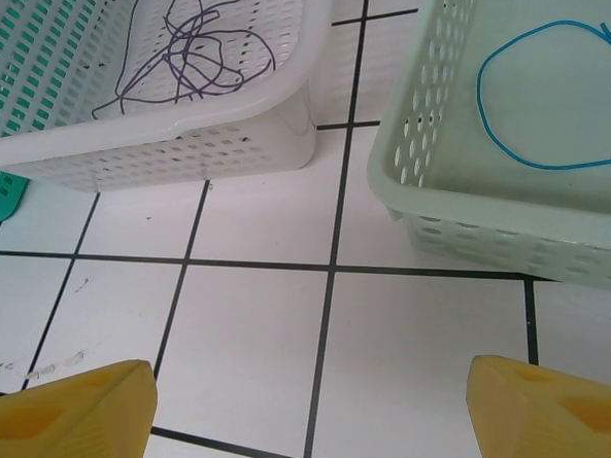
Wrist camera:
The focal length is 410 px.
**From this vantage point, how far off is the white basket near (178, 148)?**
21.9 centimetres from the camera.

**Judging by depth only, is the spot at pixel (14, 242) nearer to the viewer than the spot at pixel (243, 392)? Answer yes or no.**
No.

**10 centimetres: is the counter near (262, 327) farther than that from the camera? Answer yes or no.**
Yes.

**Distance from camera to the spot at pixel (262, 114): does it exceed 9.4 centimetres? Answer yes or no.**
Yes.

**Give me the range from the camera to the spot at pixel (146, 409).**
The camera is 9.0 centimetres from the spot at pixel (146, 409).

